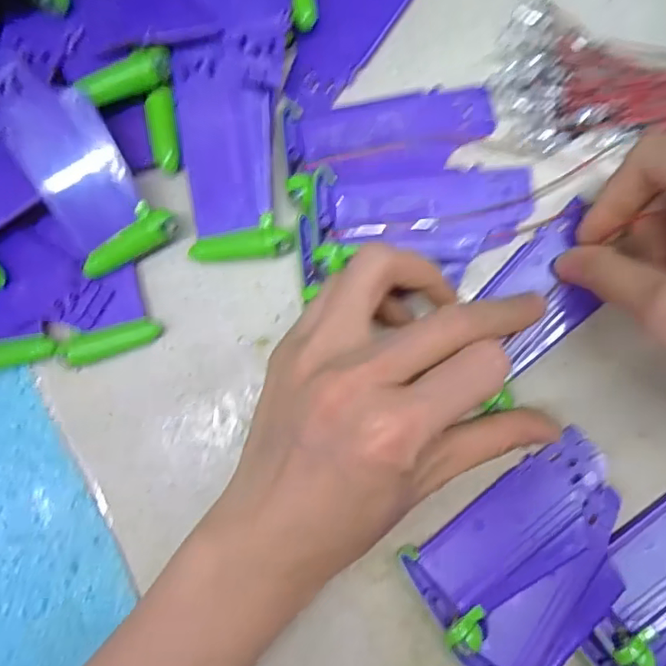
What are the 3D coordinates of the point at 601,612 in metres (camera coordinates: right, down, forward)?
(0.102, 0.106, 0.212)

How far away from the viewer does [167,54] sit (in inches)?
9.13

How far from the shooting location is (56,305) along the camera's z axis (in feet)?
0.81

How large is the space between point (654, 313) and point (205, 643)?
0.18 meters

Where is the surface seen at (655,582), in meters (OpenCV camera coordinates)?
(0.123, 0.095, 0.212)

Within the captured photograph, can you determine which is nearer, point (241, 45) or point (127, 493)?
point (241, 45)

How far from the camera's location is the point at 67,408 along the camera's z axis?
257mm

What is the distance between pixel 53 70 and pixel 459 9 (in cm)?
16.9

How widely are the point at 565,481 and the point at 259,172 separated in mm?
176

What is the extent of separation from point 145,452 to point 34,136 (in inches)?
5.38

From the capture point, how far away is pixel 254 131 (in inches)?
9.18

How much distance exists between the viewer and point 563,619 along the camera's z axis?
0.21 meters

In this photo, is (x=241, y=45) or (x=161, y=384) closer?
(x=241, y=45)

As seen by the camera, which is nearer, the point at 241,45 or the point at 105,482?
the point at 241,45

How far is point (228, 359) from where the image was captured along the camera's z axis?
0.816 ft

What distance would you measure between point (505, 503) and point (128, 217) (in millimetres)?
194

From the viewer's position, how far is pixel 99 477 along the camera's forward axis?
0.25 meters

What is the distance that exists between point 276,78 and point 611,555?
0.756 ft

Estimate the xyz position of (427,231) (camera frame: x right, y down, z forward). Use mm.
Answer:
(39, -42, 229)

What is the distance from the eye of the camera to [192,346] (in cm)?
25.0

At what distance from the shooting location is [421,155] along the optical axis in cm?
23.4
